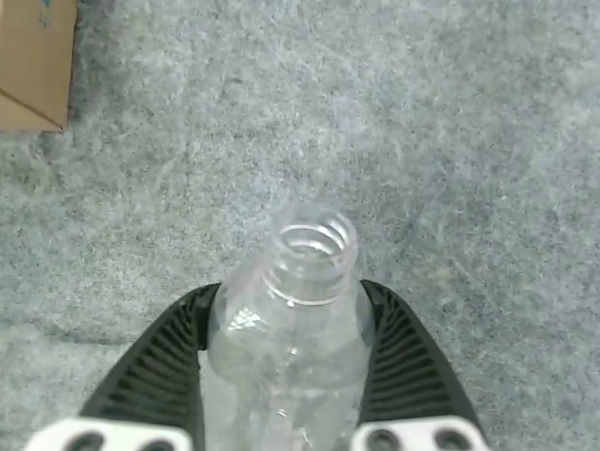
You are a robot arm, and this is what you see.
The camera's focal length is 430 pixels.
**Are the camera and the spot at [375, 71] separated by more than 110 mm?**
Yes.

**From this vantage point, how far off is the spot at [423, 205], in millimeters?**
192

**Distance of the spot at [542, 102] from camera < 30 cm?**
Yes.

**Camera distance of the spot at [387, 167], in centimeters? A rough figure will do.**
19

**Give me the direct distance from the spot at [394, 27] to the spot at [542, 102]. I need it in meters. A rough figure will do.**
0.08

